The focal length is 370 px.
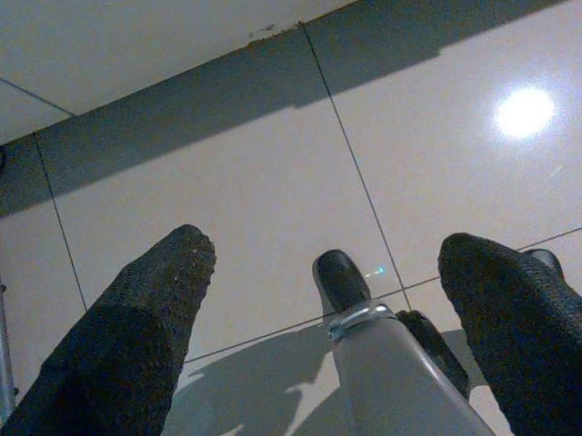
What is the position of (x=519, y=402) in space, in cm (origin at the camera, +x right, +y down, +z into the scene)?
(4.4, 3.6, 7.1)

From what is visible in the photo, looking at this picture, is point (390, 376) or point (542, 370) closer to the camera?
point (542, 370)

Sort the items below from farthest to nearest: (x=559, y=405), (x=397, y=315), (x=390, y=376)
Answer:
(x=397, y=315) → (x=390, y=376) → (x=559, y=405)

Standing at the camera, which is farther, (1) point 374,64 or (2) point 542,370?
(1) point 374,64

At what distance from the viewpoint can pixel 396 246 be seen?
0.634m

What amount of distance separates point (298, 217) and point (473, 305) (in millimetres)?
558

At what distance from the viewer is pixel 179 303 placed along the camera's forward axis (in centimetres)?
8.2

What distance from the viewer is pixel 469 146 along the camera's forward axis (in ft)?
2.064

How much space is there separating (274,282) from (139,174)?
31.9cm

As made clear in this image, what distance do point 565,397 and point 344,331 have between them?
24.3 centimetres

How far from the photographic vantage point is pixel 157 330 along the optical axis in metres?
0.071

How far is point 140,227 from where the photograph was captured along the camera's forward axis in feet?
2.215

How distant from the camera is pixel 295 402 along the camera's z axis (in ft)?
2.104

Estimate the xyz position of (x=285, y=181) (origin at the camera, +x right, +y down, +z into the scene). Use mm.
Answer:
(-17, -66, 647)

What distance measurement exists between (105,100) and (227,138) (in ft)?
0.693

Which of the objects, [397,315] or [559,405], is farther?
[397,315]

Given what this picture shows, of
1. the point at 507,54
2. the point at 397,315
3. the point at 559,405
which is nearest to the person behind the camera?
the point at 559,405

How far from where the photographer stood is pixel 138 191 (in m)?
0.678

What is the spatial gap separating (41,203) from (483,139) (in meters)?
0.819

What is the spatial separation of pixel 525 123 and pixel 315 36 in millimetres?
398

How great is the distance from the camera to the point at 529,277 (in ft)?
0.234

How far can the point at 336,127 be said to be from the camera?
0.642 m

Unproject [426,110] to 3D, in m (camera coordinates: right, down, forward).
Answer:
(0.228, -0.188, 0.636)
